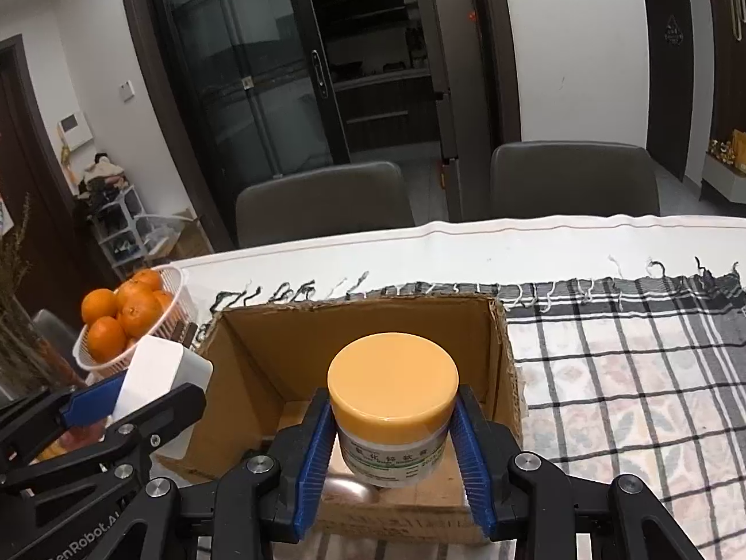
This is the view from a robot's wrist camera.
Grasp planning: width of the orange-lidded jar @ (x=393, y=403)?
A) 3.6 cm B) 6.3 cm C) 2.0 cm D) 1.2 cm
A

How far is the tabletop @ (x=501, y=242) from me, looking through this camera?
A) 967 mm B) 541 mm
B

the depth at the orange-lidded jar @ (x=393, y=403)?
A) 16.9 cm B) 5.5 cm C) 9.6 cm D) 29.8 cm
C

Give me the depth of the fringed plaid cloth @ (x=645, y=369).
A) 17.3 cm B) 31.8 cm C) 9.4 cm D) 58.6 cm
B

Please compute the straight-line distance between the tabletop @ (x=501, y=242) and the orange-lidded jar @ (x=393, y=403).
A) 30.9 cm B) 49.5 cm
B

